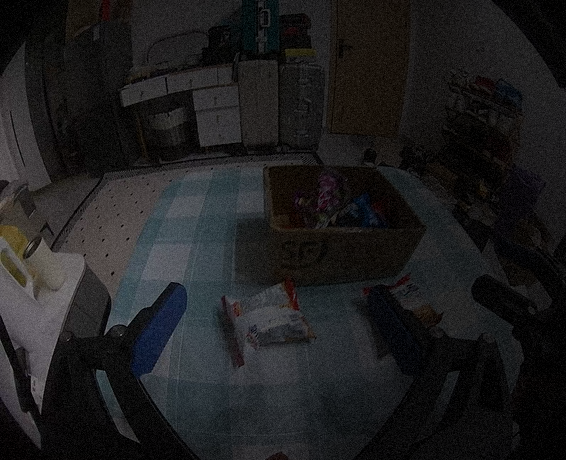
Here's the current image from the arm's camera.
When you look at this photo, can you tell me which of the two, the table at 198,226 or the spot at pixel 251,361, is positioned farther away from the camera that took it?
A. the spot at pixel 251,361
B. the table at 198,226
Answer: B. the table at 198,226
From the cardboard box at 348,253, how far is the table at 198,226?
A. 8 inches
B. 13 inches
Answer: B. 13 inches
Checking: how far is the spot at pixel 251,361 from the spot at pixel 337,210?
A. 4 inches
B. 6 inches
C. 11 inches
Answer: C. 11 inches
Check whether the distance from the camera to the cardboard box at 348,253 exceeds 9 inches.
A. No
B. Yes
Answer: B. Yes
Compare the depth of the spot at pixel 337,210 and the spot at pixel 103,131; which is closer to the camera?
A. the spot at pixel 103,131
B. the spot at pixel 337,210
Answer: B. the spot at pixel 337,210
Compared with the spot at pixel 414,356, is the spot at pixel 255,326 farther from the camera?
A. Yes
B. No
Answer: A. Yes
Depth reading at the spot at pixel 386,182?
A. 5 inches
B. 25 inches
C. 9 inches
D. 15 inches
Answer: D. 15 inches
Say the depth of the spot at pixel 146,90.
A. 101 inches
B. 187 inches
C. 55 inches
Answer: C. 55 inches
